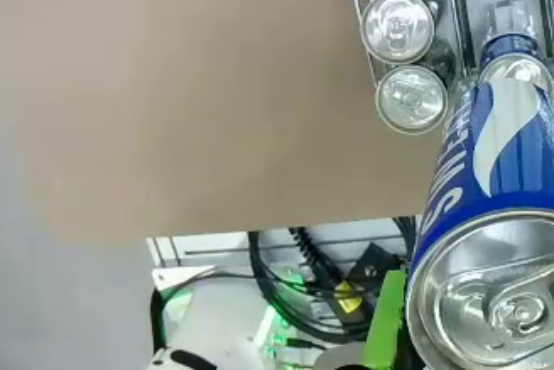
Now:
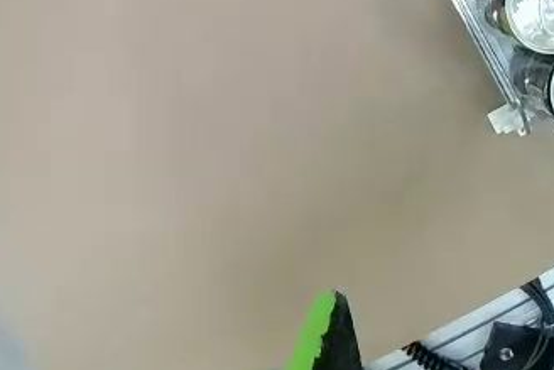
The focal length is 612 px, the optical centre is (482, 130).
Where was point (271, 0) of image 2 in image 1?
out of view
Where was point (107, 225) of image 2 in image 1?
[92, 63]
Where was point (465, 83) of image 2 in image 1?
[369, 52]
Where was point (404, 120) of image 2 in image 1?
[315, 63]
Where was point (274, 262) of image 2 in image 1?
[196, 131]
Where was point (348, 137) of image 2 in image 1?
[272, 61]
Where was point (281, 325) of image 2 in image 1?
[188, 178]
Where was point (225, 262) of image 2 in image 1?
[164, 119]
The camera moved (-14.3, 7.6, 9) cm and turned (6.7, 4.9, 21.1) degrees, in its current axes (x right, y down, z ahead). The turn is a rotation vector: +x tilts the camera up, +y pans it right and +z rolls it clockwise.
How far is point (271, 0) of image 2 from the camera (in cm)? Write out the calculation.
Match in image 1: out of view, so can't triangulate
Depth: about 41.5 cm
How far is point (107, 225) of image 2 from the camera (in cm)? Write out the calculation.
Match in image 1: (92, 63)
Lens distortion: too large to triangulate
Depth: about 42.5 cm
